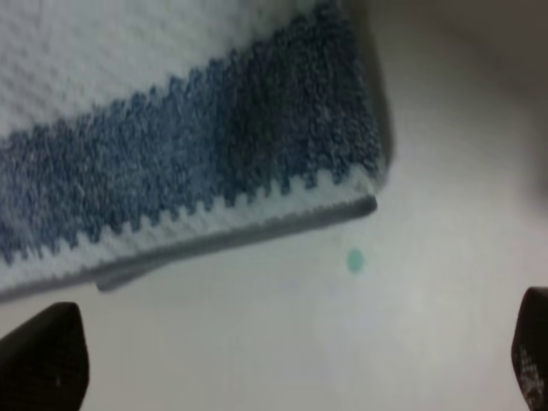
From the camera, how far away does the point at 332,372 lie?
0.20 meters

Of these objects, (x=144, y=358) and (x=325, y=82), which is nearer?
(x=325, y=82)

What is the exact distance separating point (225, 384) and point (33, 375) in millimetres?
124

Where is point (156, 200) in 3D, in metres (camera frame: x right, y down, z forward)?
(-0.045, -0.003, 0.189)

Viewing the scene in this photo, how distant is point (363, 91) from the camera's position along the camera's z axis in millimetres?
159

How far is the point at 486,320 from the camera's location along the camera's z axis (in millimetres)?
173

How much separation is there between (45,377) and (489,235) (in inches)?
5.09

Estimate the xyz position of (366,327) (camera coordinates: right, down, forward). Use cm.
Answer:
(3.1, 4.3, 18.8)

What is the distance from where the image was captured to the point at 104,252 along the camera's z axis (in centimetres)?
20.4

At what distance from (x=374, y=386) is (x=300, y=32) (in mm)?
129

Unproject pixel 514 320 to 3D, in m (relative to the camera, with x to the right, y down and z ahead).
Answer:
(0.076, 0.036, 0.170)

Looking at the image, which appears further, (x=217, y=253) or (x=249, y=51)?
(x=217, y=253)

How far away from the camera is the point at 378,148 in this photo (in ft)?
0.53

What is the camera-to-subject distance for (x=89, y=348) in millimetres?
236

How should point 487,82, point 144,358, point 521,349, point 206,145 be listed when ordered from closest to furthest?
point 521,349
point 487,82
point 206,145
point 144,358

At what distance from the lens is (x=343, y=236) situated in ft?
0.59

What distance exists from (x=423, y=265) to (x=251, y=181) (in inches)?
2.52

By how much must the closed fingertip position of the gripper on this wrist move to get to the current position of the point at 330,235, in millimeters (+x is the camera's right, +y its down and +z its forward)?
(14, -21, 56)

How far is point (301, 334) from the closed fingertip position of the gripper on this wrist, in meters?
0.08

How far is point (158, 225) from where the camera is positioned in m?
0.19

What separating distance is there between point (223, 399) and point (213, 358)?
0.065 feet

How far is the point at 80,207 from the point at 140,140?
3.9 cm

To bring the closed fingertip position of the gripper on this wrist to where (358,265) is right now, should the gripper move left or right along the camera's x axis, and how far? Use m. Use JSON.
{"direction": "right", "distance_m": 0.024}

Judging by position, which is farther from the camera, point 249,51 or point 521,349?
point 249,51

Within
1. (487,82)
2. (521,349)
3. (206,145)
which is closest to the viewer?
(521,349)

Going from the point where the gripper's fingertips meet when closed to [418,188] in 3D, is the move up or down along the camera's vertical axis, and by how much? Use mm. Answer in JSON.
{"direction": "up", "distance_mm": 37}

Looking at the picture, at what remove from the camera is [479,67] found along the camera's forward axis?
5.85 inches
